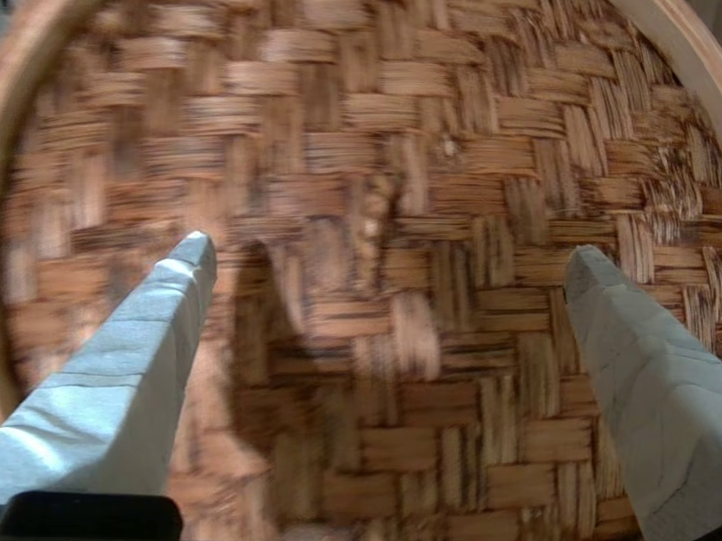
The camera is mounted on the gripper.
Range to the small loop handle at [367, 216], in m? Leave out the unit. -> 0.157
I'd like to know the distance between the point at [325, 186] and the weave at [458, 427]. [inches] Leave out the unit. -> 3.3
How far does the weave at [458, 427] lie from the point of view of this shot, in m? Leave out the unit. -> 0.153
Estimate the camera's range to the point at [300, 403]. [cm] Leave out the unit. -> 15.0
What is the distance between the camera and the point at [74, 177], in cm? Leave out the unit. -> 15.9
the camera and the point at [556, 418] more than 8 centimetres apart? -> yes
